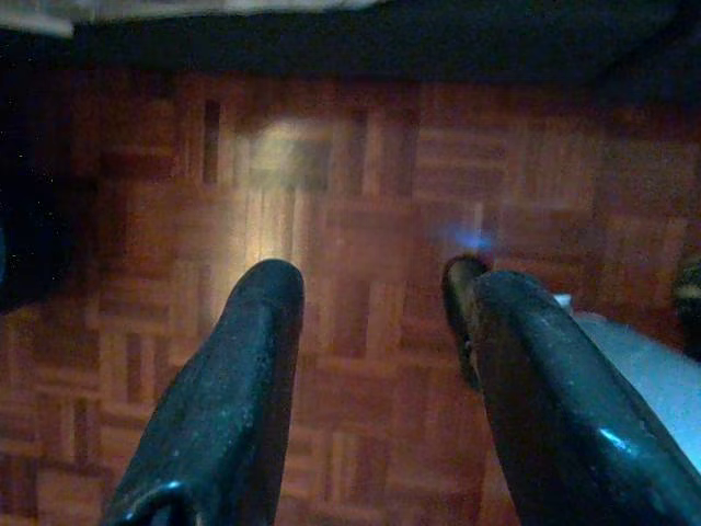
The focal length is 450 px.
[request] Determine whether the point at [308, 462] is located at a distance greater than 350 millimetres from the camera.
(a) No (b) Yes
[reply] b
[request] Find which of the point at [357, 182] and the point at [44, 475] lies farther from the camera.
(a) the point at [357, 182] (b) the point at [44, 475]
[reply] b
[request] Estimate the real-world distance between the point at [337, 255] and the point at [535, 246].
(a) 146 millimetres (b) 301 millimetres (c) 618 millimetres
[reply] b
[request] Distance between the point at [333, 139] and the point at [194, 134] please
(a) 227 millimetres (b) 137 millimetres
[reply] a
[request] What's the depth to the point at [333, 139]?
(a) 670 millimetres (b) 457 millimetres
[reply] a
[request] does the point at [194, 134] exceed 290 millimetres in distance from the camera
(a) No (b) Yes
[reply] b
[request] The point at [535, 246] — depth?
(a) 353 millimetres (b) 658 millimetres
[reply] b
